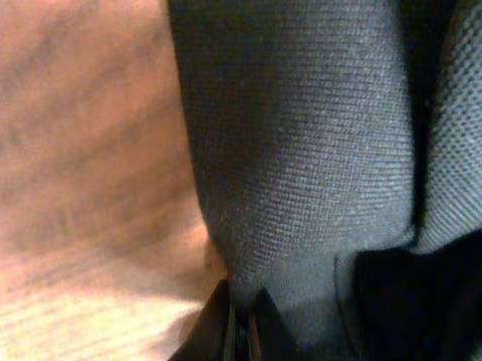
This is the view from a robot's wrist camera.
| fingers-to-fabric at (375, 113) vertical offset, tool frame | Up 54mm. |
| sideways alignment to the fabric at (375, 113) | Right 31mm. |
